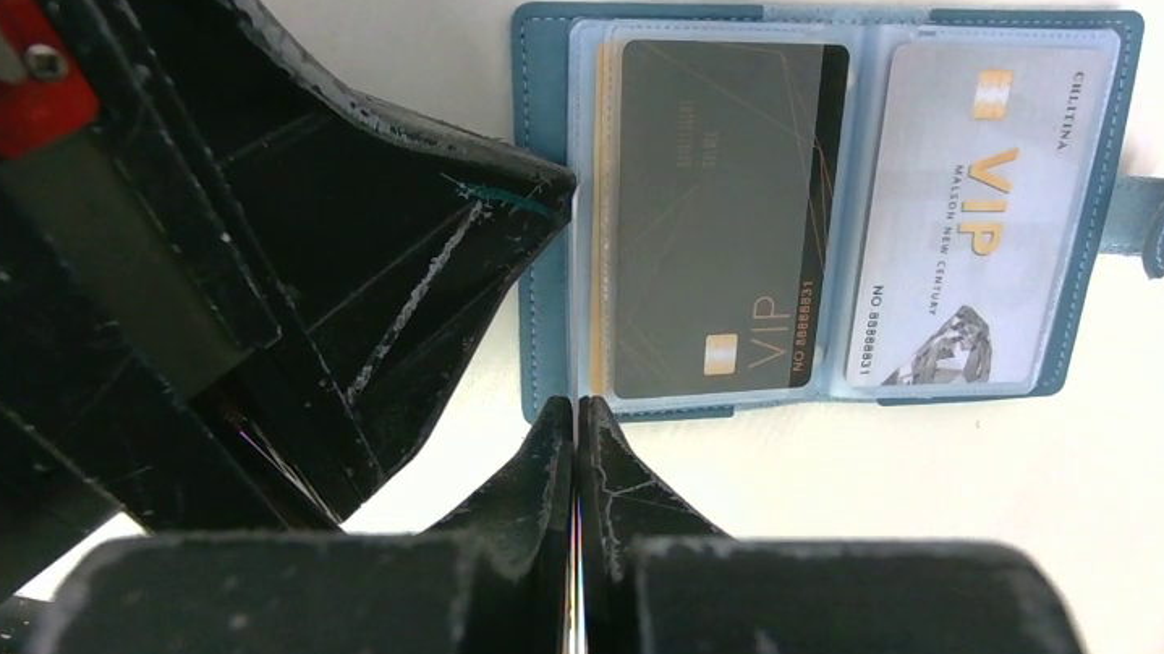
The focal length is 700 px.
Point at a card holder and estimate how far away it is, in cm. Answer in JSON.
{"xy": [564, 33], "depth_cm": 15.9}
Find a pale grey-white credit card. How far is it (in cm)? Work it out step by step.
Pixel: (993, 109)
Edges: (951, 390), (1005, 47)
Apparent size = √((1005 - 951)² + (390 - 47)²) = 347 px
Physical size ≈ 9.1 cm
Depth = focal length × physical size / apparent size = 700 × 9.1 / 347 = 18.4 cm
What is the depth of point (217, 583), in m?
0.033
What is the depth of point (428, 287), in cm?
12.7
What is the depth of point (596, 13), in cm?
15.9
